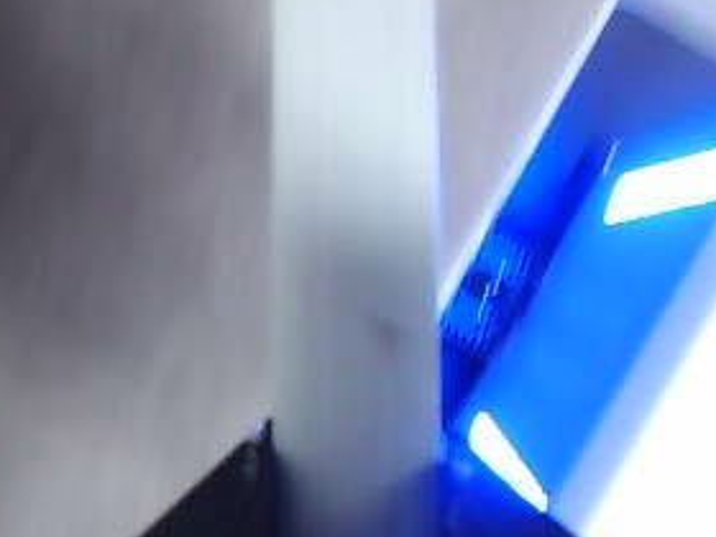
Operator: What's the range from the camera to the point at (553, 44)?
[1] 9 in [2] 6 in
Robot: [1] 9 in
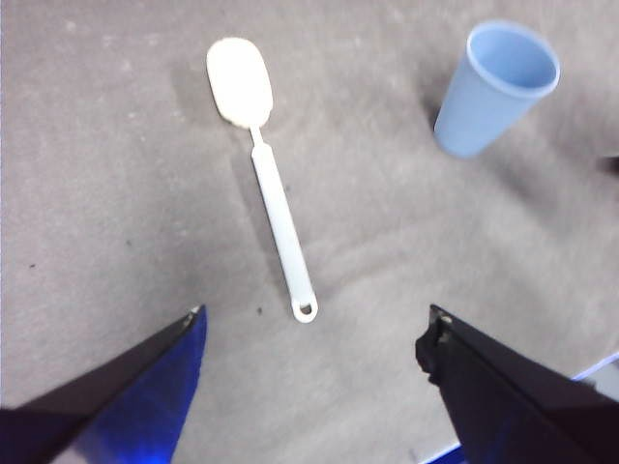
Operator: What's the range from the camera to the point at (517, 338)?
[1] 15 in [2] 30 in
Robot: [1] 15 in
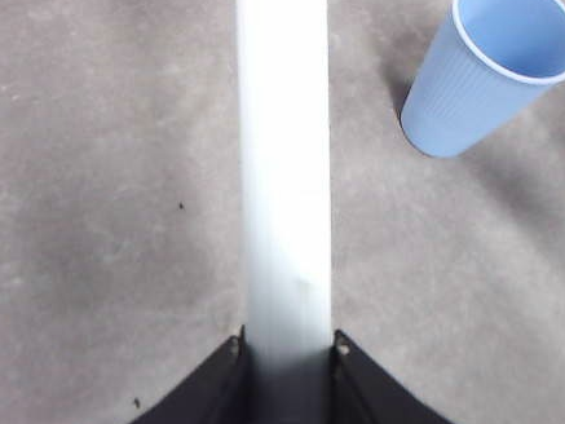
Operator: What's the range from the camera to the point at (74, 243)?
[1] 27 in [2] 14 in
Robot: [2] 14 in
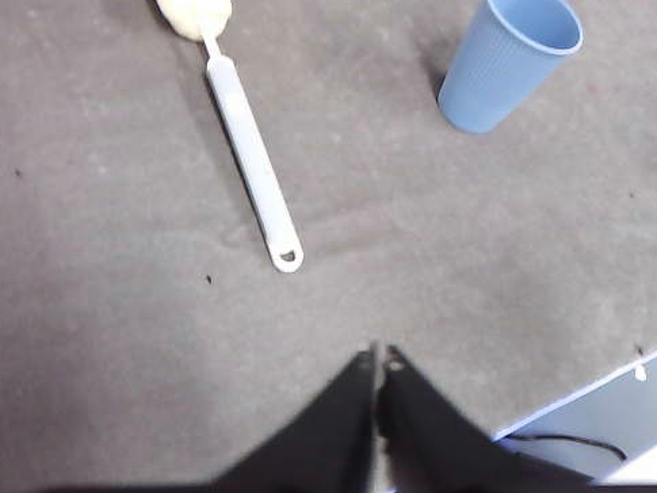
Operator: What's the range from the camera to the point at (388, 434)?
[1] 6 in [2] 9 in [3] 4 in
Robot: [3] 4 in
